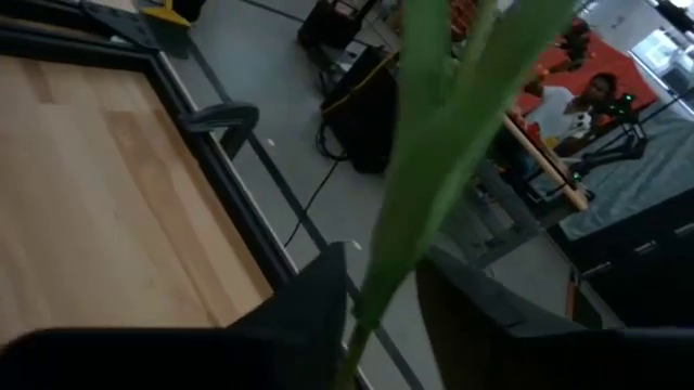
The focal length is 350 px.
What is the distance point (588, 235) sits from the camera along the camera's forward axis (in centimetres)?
377.9

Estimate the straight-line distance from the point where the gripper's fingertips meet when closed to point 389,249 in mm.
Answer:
18

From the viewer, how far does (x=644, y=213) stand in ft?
11.413

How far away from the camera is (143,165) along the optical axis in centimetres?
31.8

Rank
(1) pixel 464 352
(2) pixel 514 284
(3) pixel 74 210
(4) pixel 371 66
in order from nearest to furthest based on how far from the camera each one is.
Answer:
1. (1) pixel 464 352
2. (3) pixel 74 210
3. (4) pixel 371 66
4. (2) pixel 514 284

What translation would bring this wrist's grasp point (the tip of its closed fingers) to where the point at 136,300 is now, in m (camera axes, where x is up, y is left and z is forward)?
(-0.057, 0.164, 0.141)

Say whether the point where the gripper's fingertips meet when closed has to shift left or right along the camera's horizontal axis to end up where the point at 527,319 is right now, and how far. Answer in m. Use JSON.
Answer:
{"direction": "right", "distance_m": 0.020}

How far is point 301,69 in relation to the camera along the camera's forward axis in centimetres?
260.2

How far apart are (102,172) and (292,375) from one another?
31.8 centimetres

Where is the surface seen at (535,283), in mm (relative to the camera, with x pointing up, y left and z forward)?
(-768, -1627, 3069)

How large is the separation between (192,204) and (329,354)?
0.967 feet

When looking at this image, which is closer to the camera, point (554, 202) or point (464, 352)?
point (464, 352)

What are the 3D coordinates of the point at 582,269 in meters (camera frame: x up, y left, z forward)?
(-0.814, -2.585, 3.867)

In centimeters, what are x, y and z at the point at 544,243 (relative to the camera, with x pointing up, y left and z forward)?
(-53.3, -220.0, 394.3)

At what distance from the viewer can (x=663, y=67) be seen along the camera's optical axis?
313.5 cm

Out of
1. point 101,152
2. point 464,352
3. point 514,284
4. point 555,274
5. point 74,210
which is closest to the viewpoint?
point 464,352

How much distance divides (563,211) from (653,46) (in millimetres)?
2261

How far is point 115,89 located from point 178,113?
6.1 cm

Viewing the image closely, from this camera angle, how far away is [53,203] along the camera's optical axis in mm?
252

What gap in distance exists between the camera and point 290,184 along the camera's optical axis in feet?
5.775

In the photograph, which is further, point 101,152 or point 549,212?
point 549,212

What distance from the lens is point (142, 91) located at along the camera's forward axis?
37.0 centimetres

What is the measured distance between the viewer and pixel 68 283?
23.0 cm

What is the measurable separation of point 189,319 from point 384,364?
1388 millimetres

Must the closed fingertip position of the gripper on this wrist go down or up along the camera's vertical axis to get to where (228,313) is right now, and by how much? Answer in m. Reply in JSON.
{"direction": "down", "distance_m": 0.078}

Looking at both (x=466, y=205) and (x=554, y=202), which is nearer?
(x=554, y=202)

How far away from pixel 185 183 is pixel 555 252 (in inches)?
175.94
